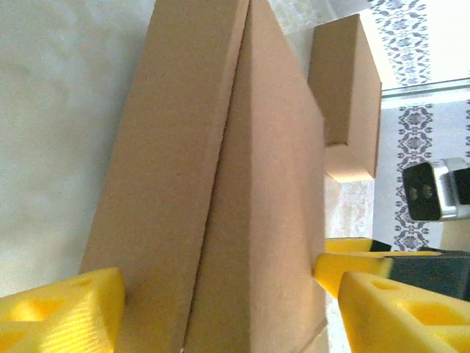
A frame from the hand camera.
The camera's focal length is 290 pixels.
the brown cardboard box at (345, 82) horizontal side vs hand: right
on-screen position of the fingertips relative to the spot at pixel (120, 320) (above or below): above
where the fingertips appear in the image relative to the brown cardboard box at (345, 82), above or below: below
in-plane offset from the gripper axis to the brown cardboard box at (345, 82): right by 12.0 centimetres, up by 3.0 centimetres
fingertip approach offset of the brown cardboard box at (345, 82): 25.0 centimetres
